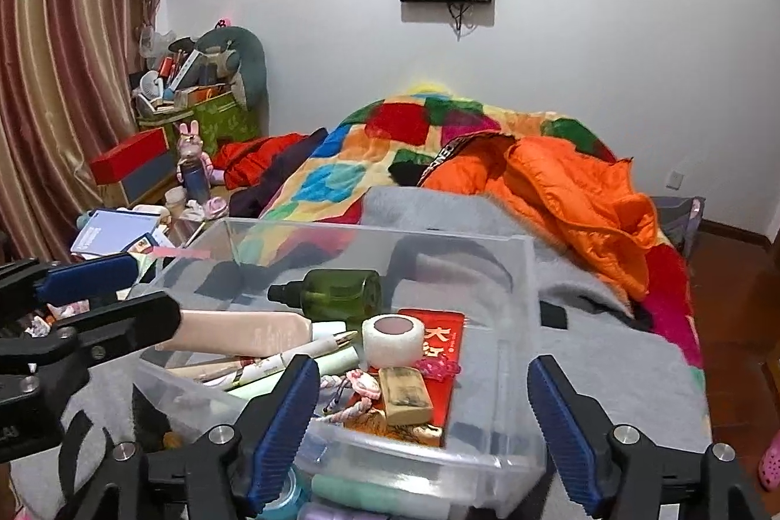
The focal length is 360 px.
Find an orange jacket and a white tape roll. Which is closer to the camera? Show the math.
Orange jacket: at (582, 203), depth ≈ 44.8 cm
White tape roll: at (393, 341), depth ≈ 21.5 cm
Compare the depths: 21.5 < 44.8
Closer to the camera: white tape roll
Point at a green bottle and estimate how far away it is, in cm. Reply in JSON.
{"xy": [328, 292], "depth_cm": 25.8}
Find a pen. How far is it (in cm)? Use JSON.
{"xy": [266, 367], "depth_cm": 22.1}
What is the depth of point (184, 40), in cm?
139.8
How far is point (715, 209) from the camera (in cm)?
155.8
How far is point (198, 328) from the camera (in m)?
0.214
